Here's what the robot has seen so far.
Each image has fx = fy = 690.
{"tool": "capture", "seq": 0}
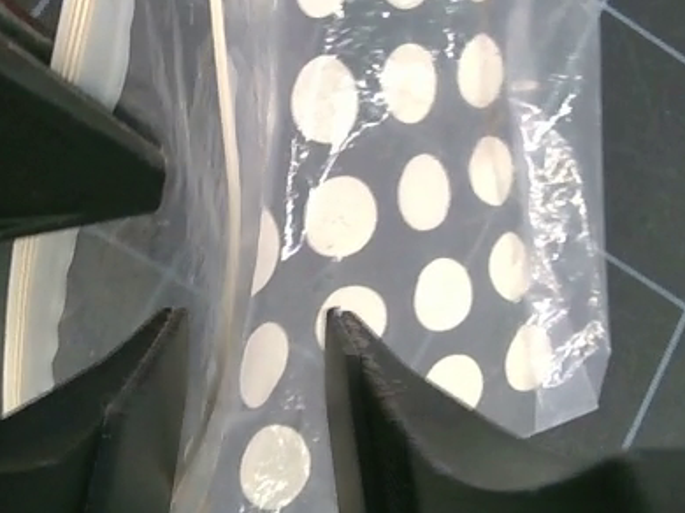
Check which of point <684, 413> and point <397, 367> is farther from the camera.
point <684, 413>

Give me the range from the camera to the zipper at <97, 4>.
about 10.4 cm

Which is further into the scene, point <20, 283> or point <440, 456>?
point <20, 283>

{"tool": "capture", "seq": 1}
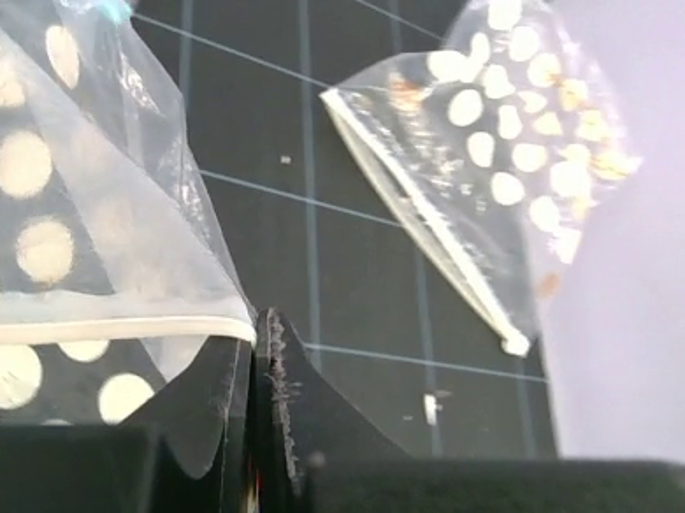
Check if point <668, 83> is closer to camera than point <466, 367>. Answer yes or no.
no

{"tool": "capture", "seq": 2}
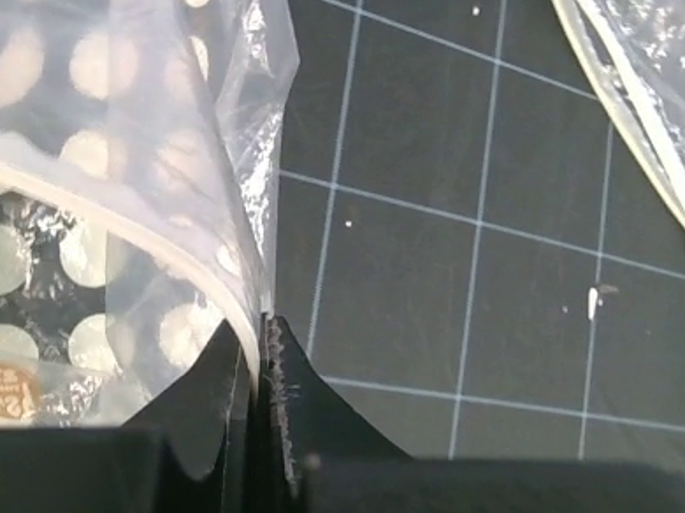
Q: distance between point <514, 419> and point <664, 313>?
about 15.4 cm

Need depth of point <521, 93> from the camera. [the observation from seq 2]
about 46.7 cm

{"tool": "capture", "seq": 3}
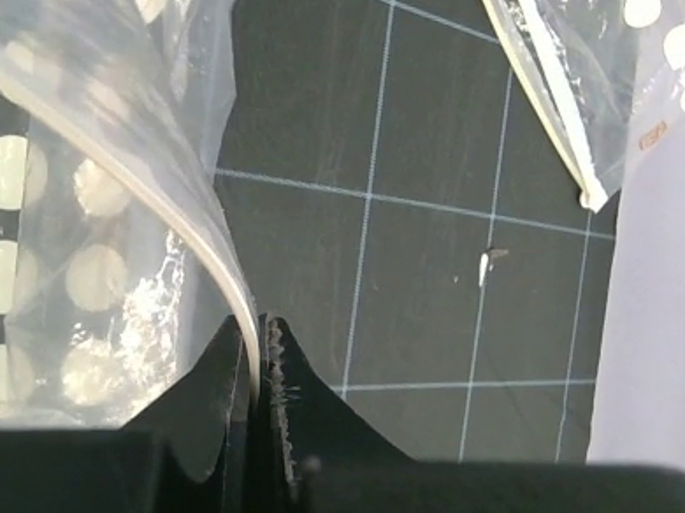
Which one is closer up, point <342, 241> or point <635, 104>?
point <342, 241>

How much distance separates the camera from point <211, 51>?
about 31.9 cm

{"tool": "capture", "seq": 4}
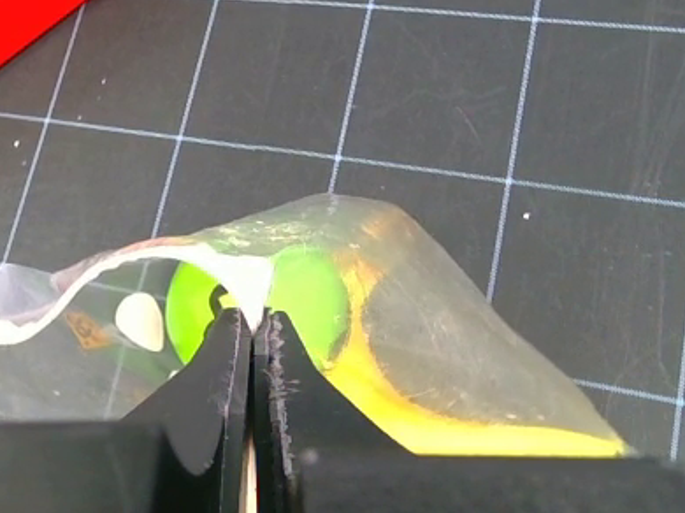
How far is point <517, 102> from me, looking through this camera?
about 43.0 cm

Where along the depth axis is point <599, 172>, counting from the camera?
about 41.5 cm

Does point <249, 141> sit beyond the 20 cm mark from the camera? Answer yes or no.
yes

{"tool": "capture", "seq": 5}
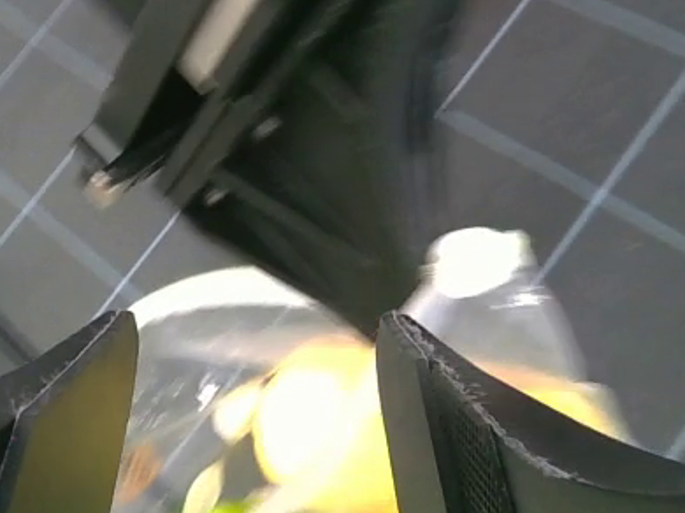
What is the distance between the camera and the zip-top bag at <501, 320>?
about 18.6 cm

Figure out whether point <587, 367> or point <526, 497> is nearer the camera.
point <526, 497>

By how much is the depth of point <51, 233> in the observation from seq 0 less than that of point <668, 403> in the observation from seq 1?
45.3 cm

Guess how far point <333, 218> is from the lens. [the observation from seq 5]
about 16.9 cm

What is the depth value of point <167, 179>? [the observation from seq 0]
about 12.7 cm

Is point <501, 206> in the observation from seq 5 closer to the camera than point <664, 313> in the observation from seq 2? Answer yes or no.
yes

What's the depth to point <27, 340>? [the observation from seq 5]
about 45.5 cm

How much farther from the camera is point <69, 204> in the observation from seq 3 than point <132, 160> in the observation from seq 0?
16.2 cm

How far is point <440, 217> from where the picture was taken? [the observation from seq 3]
about 42.3 cm

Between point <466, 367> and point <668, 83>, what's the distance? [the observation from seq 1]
about 31.8 cm

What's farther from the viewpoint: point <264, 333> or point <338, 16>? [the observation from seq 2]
point <338, 16>

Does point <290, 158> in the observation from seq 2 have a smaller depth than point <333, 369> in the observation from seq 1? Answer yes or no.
yes

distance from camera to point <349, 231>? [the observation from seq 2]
about 40.0 cm

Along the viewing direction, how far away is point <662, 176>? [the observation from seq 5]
about 41.2 cm

